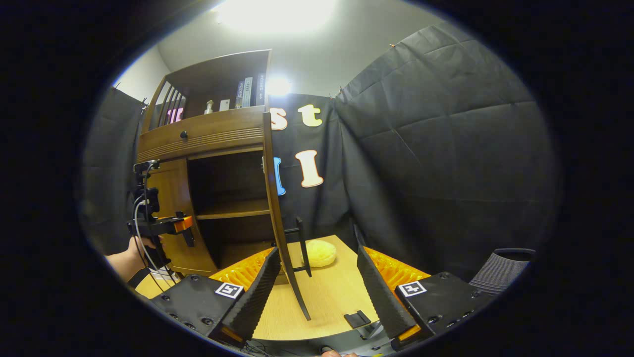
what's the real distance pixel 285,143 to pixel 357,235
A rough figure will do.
It's about 112 centimetres.

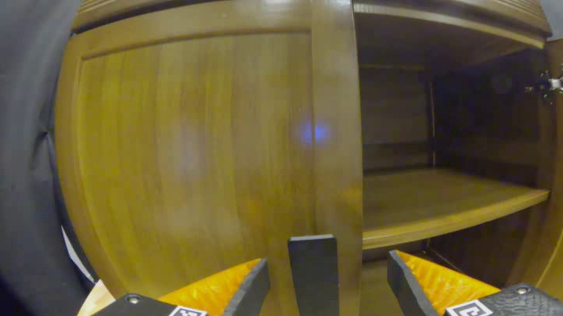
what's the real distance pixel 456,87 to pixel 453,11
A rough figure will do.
It's about 32 centimetres.

